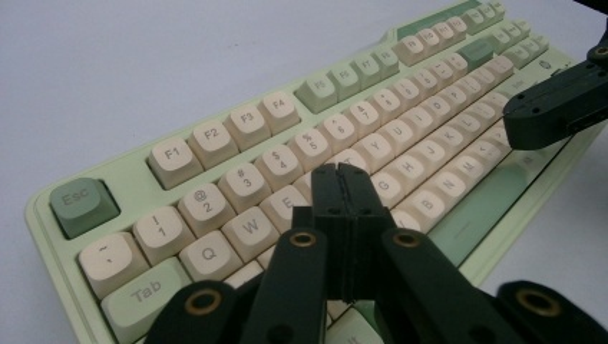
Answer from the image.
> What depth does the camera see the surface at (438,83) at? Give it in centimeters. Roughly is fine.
~20 centimetres.
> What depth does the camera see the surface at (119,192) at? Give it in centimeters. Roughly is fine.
~13 centimetres.
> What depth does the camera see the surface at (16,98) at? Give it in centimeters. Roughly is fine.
~19 centimetres.
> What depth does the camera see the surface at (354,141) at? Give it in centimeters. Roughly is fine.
~16 centimetres.
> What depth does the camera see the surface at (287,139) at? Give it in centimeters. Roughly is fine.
~16 centimetres.
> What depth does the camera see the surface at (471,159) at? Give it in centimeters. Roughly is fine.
~17 centimetres.
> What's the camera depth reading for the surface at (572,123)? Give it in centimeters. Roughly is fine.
~13 centimetres.
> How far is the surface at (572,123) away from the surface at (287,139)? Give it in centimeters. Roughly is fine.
~13 centimetres.
